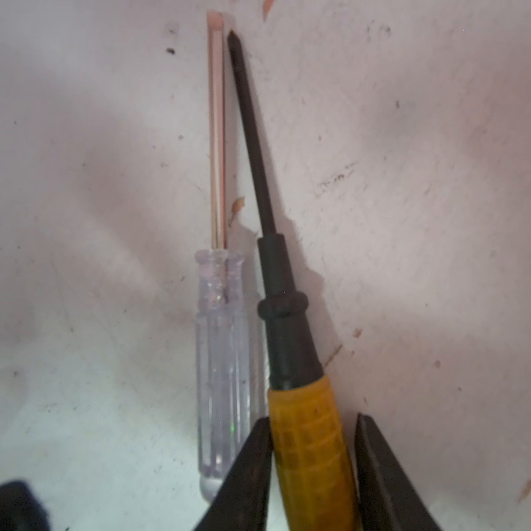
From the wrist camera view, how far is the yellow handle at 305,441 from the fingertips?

Looks like 16 millimetres.

